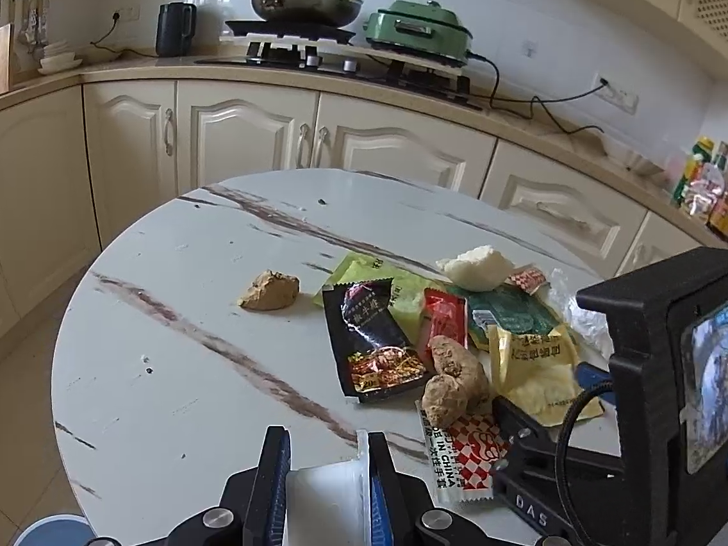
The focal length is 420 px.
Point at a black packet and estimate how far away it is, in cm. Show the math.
Location: (380, 365)
Endpoints: (332, 348), (402, 330)
Apparent size = sqrt((402 - 332)^2 + (348 - 330)^2) = 72 px
Actual size: about 6.1 cm
Depth = focal length * actual size / apparent size = 420 * 6.1 / 72 = 35.6 cm
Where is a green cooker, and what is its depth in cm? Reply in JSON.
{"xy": [423, 29], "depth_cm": 80.8}
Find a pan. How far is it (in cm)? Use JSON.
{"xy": [306, 3], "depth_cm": 89.1}
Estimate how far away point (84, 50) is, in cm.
131.9
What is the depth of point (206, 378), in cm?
30.6
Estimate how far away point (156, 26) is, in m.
1.373
